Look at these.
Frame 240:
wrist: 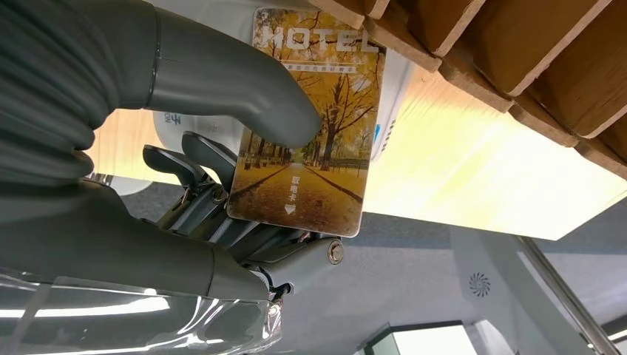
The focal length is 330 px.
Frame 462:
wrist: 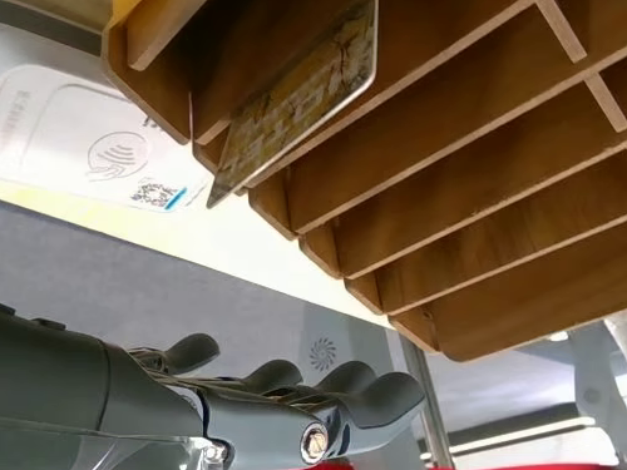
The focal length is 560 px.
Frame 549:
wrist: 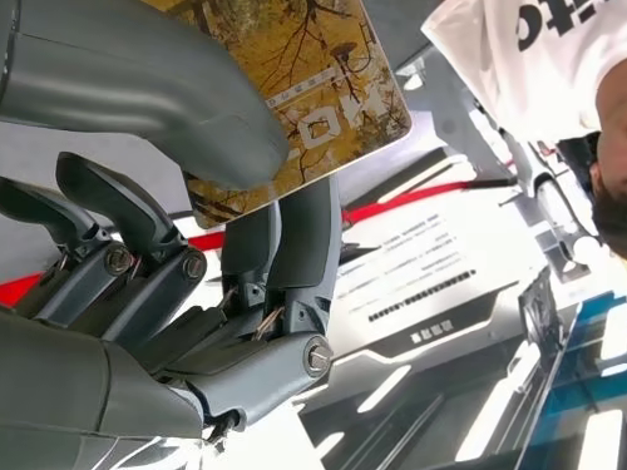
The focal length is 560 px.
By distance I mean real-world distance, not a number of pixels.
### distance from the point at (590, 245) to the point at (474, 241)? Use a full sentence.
The segment joining the point at (590, 245) and the point at (474, 241) has a length of 6.048 m.

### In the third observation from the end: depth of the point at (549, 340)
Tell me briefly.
The depth of the point at (549, 340) is 1.057 m.

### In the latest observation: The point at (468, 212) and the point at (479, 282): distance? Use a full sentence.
Measured point to point, the point at (468, 212) and the point at (479, 282) are 0.985 m apart.

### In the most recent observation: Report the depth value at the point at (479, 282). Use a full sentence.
Looking through the camera, the point at (479, 282) is about 7.857 m away.

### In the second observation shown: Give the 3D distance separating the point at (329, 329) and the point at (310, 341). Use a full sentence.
The segment joining the point at (329, 329) and the point at (310, 341) has a length of 0.070 m.

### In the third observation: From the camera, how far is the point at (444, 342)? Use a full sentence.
Measured from the camera, the point at (444, 342) is 8.092 m away.

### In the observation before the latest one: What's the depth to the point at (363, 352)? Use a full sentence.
Along the camera's viewing axis, the point at (363, 352) is 1.534 m out.

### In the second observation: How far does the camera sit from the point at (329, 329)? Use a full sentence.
Along the camera's viewing axis, the point at (329, 329) is 1.572 m out.

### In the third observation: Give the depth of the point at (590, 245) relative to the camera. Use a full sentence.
Judging by eye, the point at (590, 245) is 1.935 m from the camera.

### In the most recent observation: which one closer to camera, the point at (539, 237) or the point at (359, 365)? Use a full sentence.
Looking at the point at (539, 237) and the point at (359, 365), what sits nearer the lens is the point at (539, 237).

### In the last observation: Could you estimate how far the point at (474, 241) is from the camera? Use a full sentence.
The point at (474, 241) has a depth from the camera of 7.845 m.

